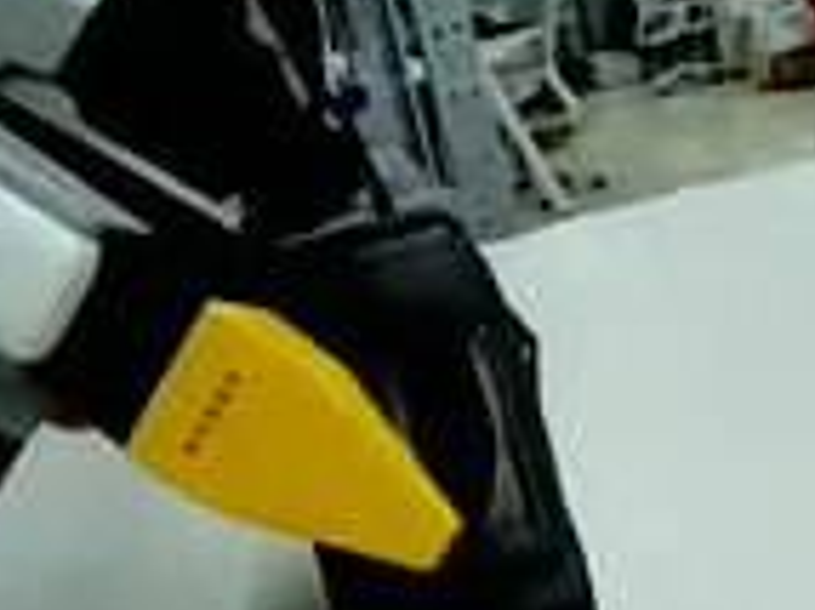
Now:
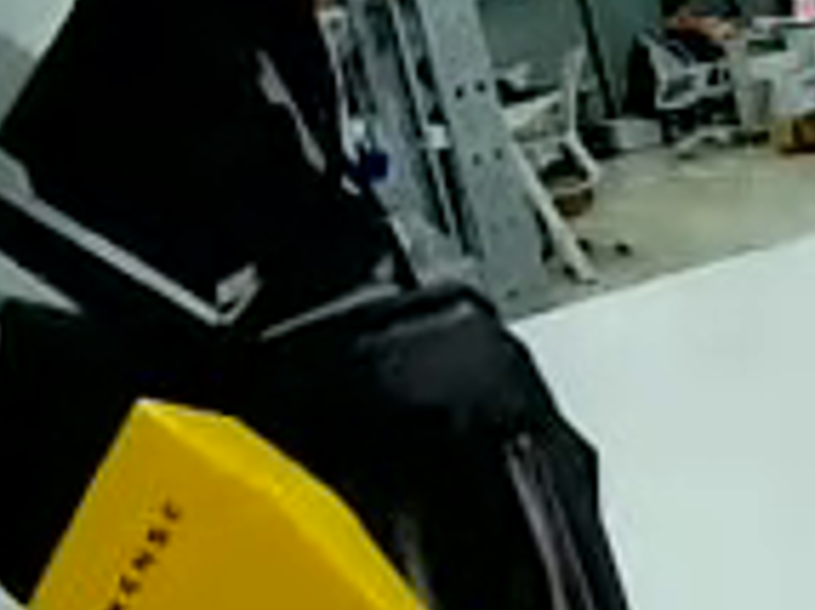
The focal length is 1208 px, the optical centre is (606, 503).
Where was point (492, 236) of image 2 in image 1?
[469, 168]
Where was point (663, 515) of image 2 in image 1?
[607, 411]
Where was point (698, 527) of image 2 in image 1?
[635, 419]
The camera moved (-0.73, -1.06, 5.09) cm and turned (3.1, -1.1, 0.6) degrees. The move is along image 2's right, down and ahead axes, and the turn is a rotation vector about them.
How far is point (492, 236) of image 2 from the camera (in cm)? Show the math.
Match in image 1: (469, 168)
Lens distortion: too large to triangulate
Depth ~ 97.0 cm
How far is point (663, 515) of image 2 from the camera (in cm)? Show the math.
Match in image 1: (607, 411)
Lens distortion: small
Without the rotation = (607, 411) rotated by (-3.1, 1.1, -0.6) degrees = (630, 476)
Shift in y = 476 - 515 = -39 px
Pixels from centre = 476 - 503 = -27 px
Depth = (focal length * move down - pixels from centre * move ahead) / shift = (1208 * (-1.06) - (-27) * 5.09) / (-39) = (-1280.48 - (-137.43)) / (-39) = -1143.05 / (-39) = 29.3 cm
